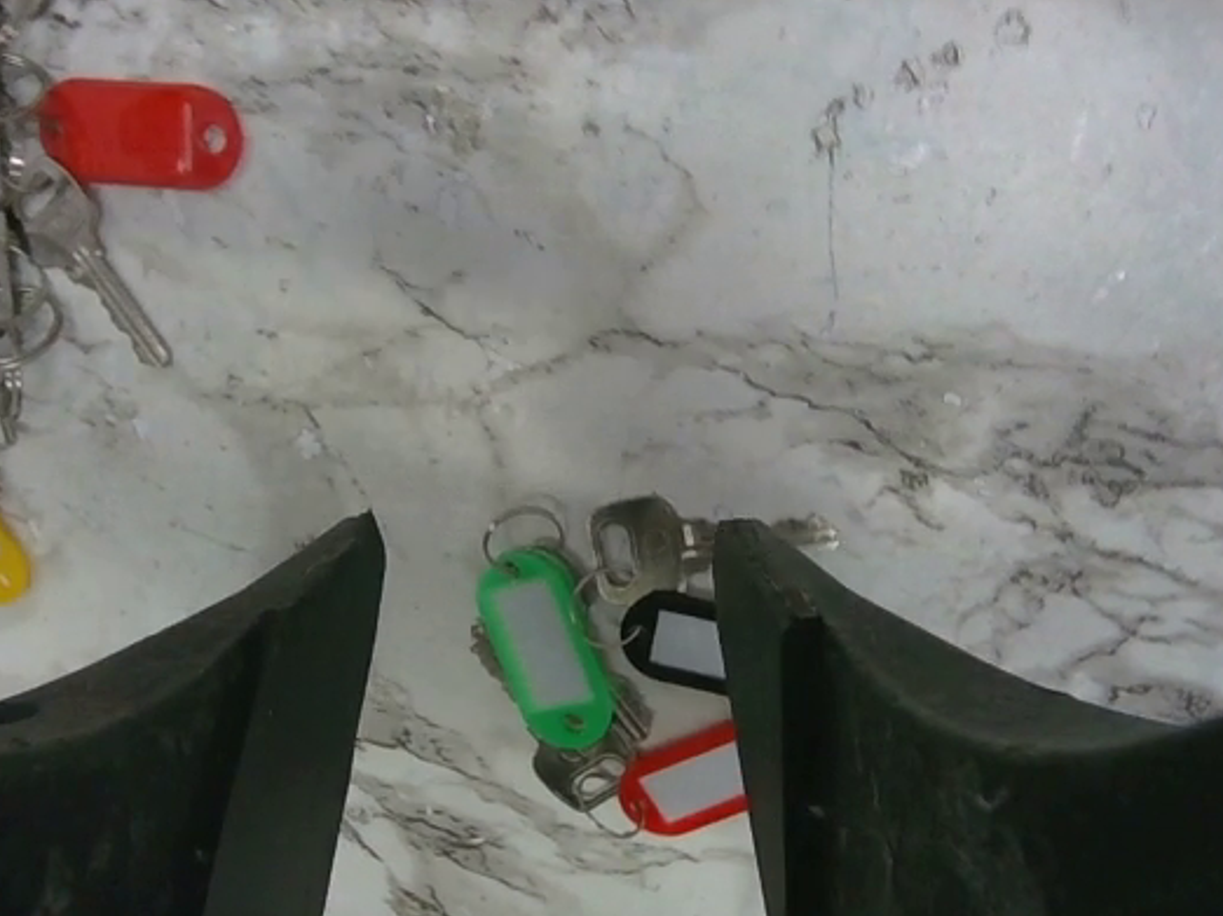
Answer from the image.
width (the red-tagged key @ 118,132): 0.021 m
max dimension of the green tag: 0.049 m
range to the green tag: 0.207 m
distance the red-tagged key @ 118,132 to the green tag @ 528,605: 0.138 m
